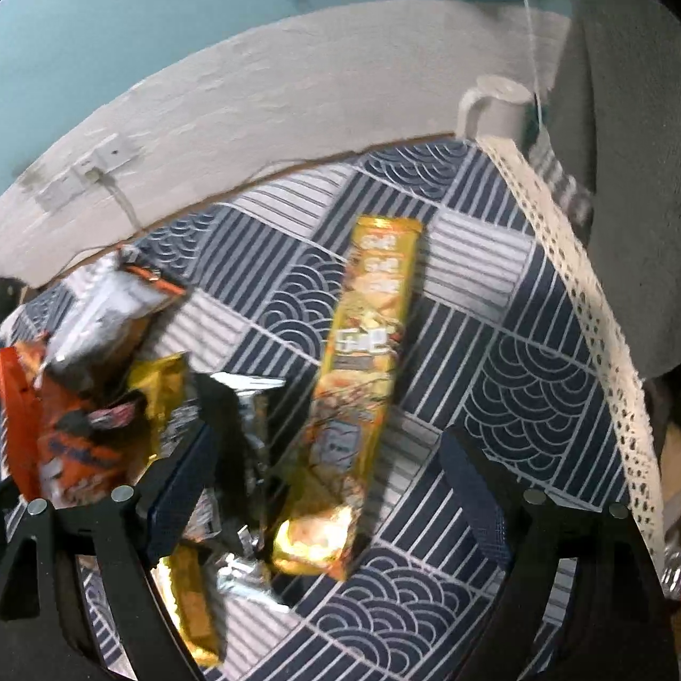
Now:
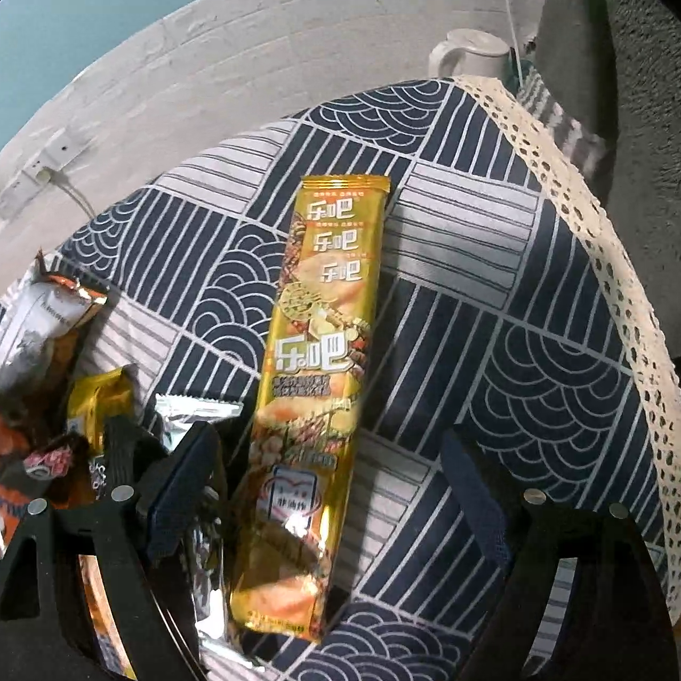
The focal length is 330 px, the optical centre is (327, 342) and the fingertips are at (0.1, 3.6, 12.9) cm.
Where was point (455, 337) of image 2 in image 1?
[463, 341]
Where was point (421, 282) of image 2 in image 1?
[439, 300]
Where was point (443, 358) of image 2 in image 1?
[454, 355]
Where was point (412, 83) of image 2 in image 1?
[443, 140]
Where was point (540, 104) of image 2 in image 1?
[545, 162]
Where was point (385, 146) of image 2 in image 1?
[419, 194]
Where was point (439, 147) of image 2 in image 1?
[460, 198]
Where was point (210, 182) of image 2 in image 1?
[280, 208]
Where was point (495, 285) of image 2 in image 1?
[494, 304]
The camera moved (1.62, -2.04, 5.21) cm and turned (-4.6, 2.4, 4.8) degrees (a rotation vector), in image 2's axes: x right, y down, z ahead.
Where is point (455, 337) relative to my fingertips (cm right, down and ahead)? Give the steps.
Same point in image 1: (463, 341)
Lens distortion: small
With the camera's turn undone = (463, 341) rotated by (4.6, -2.4, -4.8) degrees = (446, 304)
Shift in y = 304 - 337 = -33 px
Pixels from centre = 304 - 342 = -38 px
Depth = (focal length × move down - pixels from centre × move ahead) / shift = (330 × (-2.04) - (-38) × 5.21) / (-33) = (-673.2 - (-197.98)) / (-33) = -475.22 / (-33) = 14.4 cm
Right of the camera ≈ 5.9 cm
Down from the camera ≈ -0.2 cm
From the fingertips = (right, down, depth) - fingertips = (5.9, -0.2, 14.4) - (0.1, 3.6, 12.9) = (5.8, -3.8, 1.5) cm
Would closing now pinch that exact spot? no
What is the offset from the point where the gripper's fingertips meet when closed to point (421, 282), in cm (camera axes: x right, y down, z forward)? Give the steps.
Same point in image 1: (439, 300)
Lens distortion: too large to triangulate
Depth ≈ 14.6 cm
Right of the camera ≈ 4.3 cm
Down from the camera ≈ -2.8 cm
From the fingertips = (right, down, depth) - fingertips = (4.3, -2.8, 14.6) - (0.1, 3.6, 12.9) = (4.2, -6.4, 1.7) cm
Would closing now pinch that exact spot? no
